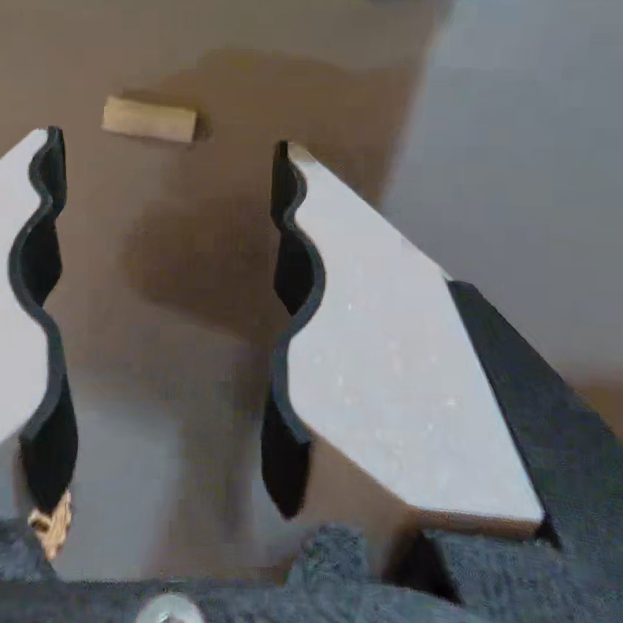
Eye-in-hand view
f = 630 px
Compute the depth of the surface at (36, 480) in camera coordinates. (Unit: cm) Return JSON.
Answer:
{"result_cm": 7.1}
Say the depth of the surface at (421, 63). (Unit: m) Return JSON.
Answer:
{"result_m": 0.187}
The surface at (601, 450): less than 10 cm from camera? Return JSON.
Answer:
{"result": true}
